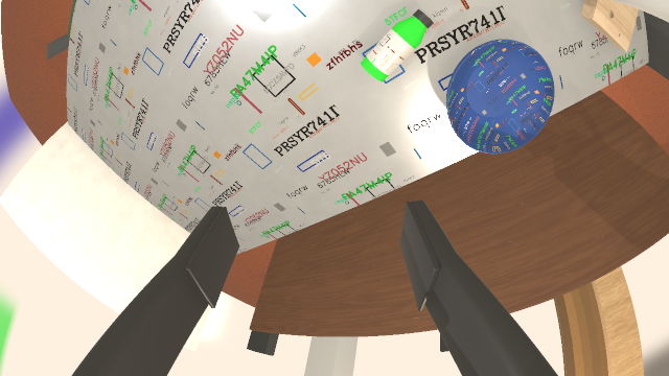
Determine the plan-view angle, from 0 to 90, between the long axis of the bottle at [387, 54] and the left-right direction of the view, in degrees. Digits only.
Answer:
54
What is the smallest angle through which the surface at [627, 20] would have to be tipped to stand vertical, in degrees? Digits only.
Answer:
90
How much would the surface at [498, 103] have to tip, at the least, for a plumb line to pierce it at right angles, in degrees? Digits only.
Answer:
0
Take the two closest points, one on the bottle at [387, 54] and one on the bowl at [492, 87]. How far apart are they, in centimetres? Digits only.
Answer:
6
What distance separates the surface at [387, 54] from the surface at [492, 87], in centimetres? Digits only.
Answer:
20
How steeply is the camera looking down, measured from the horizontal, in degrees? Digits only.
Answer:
44
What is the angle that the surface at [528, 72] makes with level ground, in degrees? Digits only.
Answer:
33
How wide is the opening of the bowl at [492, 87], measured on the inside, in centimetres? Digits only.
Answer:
20
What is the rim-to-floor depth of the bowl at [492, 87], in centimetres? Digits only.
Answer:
5
